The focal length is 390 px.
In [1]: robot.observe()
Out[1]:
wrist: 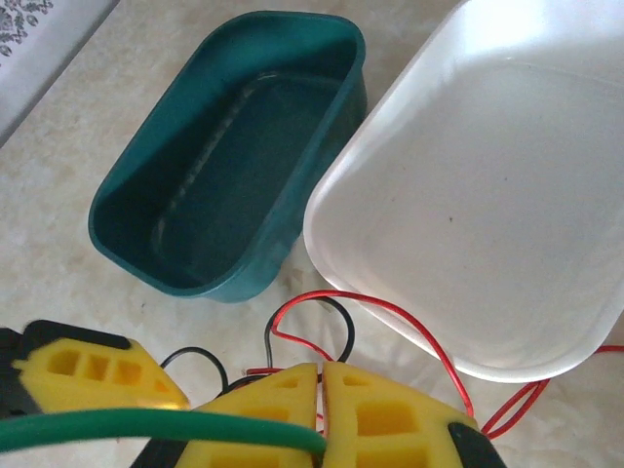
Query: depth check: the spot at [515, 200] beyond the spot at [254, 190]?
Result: no
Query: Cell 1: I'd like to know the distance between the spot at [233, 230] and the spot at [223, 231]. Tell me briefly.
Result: Roughly 1.0 cm in a straight line.
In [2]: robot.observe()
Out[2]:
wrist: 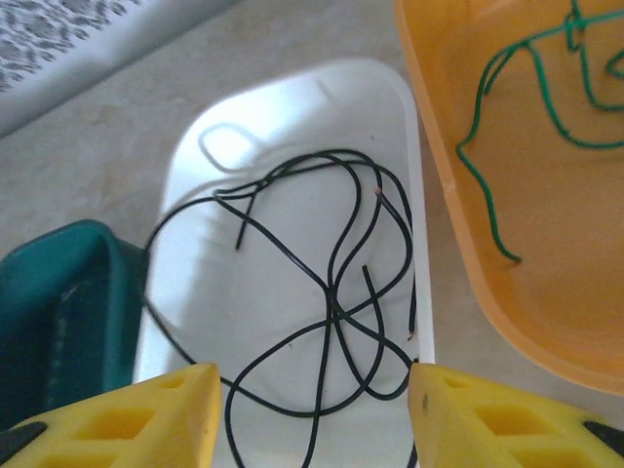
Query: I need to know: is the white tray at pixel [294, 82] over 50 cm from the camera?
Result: no
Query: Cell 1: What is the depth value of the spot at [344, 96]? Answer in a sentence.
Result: It's about 26.4 cm away.
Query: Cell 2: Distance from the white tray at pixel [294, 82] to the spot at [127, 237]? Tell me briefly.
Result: About 22.0 cm apart.
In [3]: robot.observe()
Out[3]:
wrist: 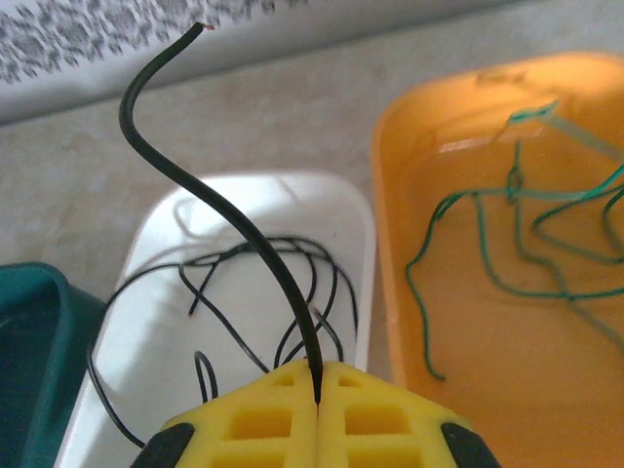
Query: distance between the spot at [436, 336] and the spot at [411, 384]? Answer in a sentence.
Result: They're about 5.6 cm apart.
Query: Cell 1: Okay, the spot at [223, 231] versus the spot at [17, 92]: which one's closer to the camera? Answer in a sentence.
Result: It's the spot at [223, 231].
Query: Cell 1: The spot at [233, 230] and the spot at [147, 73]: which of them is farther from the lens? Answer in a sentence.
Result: The spot at [147, 73] is further.
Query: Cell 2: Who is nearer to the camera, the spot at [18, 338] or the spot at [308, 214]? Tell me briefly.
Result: Going with the spot at [308, 214].
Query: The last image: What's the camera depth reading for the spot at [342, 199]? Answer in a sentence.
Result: That's 24.3 cm.
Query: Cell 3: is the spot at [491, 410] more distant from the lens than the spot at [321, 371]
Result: yes
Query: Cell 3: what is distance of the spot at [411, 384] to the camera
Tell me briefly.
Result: Approximately 19.3 cm.
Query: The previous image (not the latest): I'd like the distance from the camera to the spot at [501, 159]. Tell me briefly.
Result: Estimated at 22.1 cm.
